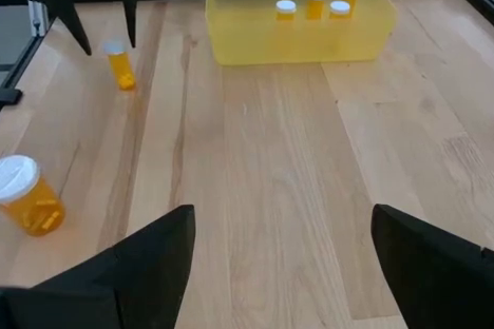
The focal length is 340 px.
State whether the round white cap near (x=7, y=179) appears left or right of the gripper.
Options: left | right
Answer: left
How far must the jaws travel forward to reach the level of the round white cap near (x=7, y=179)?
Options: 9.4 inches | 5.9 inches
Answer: 5.9 inches
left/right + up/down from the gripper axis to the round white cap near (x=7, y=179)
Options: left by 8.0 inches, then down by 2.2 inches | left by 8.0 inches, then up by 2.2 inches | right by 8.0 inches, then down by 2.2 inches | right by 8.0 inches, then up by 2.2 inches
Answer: left by 8.0 inches, then down by 2.2 inches
